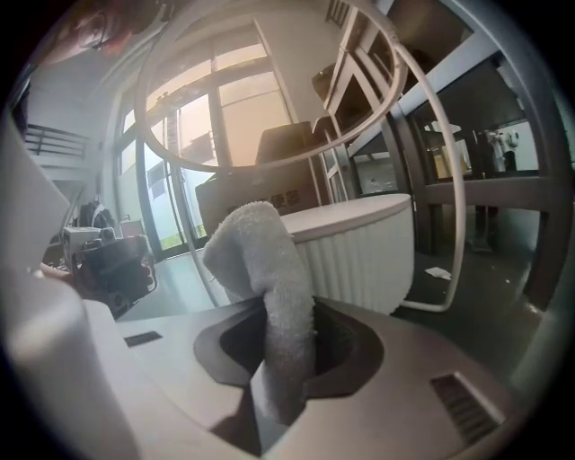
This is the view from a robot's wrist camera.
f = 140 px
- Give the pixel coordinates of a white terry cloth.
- x=265, y=270
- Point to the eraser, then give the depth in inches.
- not in the image
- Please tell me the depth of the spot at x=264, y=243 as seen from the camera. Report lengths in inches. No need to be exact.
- 3in
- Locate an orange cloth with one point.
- not in view
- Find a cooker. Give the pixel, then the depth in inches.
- cooker not found
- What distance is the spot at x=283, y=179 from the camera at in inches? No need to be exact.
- 27in
